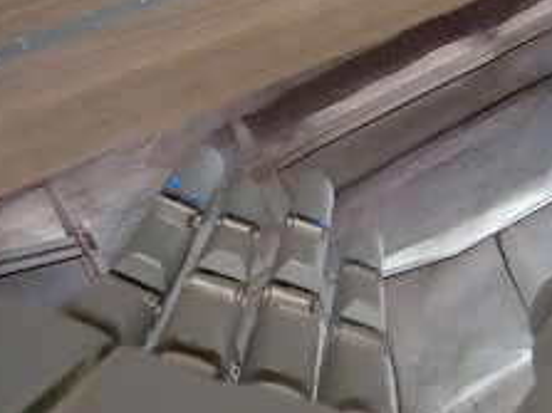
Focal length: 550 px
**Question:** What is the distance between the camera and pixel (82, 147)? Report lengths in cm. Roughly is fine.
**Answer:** 52 cm

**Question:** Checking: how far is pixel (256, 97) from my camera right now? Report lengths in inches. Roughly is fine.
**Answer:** 24 in

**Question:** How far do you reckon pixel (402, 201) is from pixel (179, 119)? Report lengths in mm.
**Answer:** 240 mm

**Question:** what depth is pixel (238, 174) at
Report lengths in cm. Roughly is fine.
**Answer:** 60 cm

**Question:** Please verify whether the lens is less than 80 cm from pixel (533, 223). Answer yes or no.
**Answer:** Yes

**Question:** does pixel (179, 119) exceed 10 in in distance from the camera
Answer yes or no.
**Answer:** Yes

